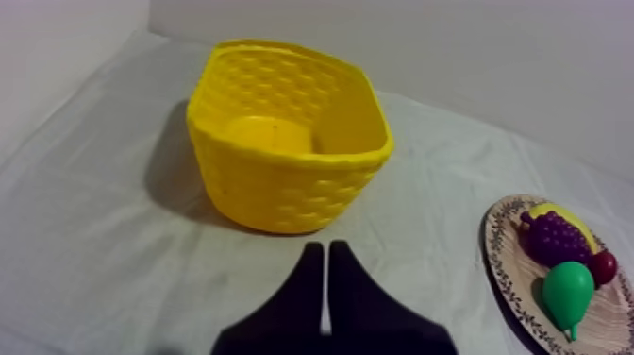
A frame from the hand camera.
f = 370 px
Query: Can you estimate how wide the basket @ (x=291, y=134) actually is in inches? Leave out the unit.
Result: 6.8
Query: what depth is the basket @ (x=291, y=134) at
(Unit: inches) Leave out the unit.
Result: 19.5
